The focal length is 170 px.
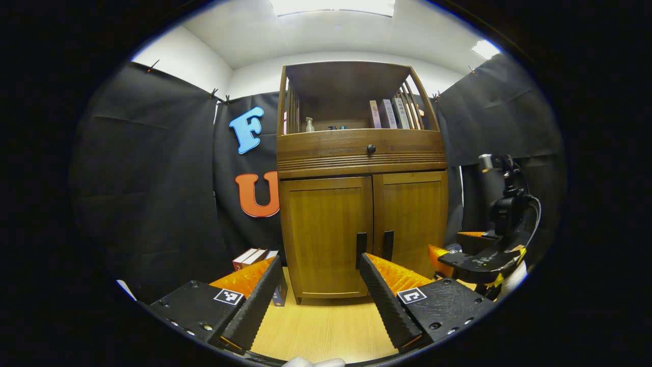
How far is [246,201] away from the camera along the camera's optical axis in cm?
89.3

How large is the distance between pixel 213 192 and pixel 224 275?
23.38 inches

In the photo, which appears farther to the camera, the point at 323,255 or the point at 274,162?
the point at 274,162

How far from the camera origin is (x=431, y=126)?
1.515ft

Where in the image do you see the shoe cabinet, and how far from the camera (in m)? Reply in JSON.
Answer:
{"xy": [362, 168], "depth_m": 0.444}

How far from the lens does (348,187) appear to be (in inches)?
17.71

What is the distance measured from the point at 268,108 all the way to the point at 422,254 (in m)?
1.196

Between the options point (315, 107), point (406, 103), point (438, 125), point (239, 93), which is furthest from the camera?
point (239, 93)

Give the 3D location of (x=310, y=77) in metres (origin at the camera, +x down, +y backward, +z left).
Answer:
(-0.546, -0.570, 0.059)

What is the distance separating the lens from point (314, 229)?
18.01 inches

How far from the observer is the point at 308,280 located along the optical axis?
1.551 ft

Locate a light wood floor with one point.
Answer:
(326,331)

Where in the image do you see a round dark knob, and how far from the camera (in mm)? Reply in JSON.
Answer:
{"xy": [370, 149], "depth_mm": 434}

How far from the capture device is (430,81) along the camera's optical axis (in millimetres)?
945

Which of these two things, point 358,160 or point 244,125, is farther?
point 244,125

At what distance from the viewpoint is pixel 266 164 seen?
0.916 m

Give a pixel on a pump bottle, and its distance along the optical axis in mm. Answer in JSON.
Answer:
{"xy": [309, 125], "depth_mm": 742}

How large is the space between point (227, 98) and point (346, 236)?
1.305 m

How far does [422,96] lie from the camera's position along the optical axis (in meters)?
0.458

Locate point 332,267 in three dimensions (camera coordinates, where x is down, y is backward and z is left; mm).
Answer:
(294, -465, -30)

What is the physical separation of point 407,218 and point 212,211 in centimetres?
97.5
